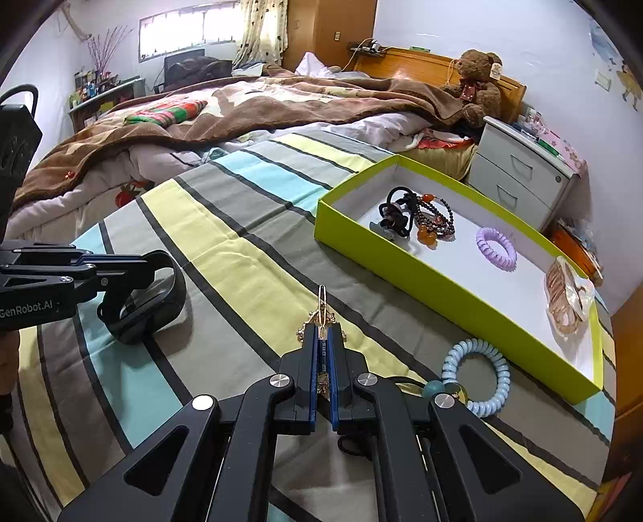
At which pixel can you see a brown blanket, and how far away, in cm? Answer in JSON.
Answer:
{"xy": [241, 105], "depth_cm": 62.3}

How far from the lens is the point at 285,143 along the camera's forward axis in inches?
12.73

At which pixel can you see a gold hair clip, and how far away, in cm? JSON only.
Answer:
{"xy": [322, 309], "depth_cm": 14.8}

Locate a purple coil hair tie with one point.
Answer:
(496, 249)

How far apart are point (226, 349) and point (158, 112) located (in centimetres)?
82.9

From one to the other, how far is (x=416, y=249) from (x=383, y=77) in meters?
1.97

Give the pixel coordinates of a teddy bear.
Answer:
(478, 80)

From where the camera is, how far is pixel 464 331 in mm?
144

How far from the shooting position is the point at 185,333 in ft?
0.42

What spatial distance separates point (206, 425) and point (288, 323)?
92 millimetres

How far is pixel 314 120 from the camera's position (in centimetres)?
57.5

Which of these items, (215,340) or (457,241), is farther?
(457,241)

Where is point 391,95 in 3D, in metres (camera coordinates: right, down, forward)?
(0.292, -0.709, 0.794)

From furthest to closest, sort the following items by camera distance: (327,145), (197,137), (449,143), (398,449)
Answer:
(449,143), (197,137), (327,145), (398,449)

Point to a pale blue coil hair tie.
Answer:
(482, 378)

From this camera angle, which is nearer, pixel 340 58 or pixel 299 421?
pixel 299 421

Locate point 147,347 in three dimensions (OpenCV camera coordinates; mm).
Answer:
(-104, 47, 118)

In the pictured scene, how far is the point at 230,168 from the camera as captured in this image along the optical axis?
0.862 feet

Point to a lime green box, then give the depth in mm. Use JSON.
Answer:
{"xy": [422, 277], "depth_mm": 142}

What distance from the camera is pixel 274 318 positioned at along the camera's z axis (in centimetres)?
14.3

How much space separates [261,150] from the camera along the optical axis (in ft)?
0.99

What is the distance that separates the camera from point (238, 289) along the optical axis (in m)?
0.15

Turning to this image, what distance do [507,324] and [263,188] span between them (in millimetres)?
236
